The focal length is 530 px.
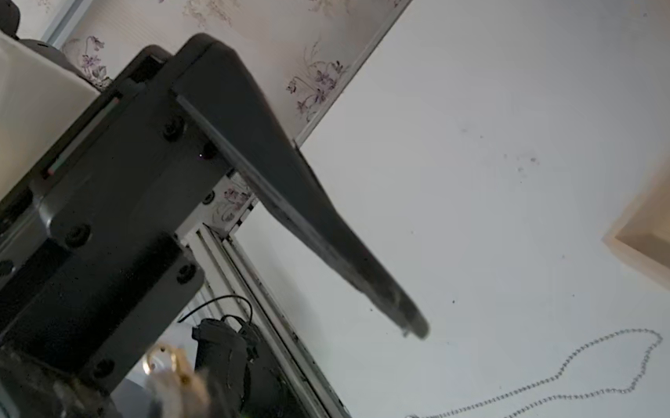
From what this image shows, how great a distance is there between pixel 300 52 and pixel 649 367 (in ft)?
1.803

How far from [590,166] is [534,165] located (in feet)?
0.150

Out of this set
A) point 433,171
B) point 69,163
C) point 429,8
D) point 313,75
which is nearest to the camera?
point 69,163

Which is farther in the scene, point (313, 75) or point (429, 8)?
point (313, 75)

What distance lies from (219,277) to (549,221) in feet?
1.413

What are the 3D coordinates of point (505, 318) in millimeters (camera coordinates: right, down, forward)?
(140, 84, 564)

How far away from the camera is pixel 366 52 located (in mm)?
907

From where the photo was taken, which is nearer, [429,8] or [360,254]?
[360,254]

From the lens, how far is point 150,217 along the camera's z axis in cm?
16.4

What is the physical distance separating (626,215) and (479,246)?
5.08 inches

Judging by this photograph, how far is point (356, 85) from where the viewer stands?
79.8 centimetres

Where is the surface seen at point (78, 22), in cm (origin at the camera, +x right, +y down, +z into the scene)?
(-33.9, -23.1, 62.9)

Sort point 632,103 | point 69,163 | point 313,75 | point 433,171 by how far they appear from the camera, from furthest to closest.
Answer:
point 313,75, point 433,171, point 632,103, point 69,163

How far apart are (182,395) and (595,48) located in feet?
2.057

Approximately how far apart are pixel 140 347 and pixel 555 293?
0.449 meters

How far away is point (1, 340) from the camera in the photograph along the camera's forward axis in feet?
0.433

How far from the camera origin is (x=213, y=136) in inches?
5.90

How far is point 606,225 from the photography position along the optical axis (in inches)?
21.58

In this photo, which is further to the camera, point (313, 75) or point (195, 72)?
point (313, 75)

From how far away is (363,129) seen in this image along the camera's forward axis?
75.6cm

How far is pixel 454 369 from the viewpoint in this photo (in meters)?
0.570

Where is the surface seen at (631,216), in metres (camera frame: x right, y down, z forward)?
(0.219, -0.002, 0.509)

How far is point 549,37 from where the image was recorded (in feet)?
2.137
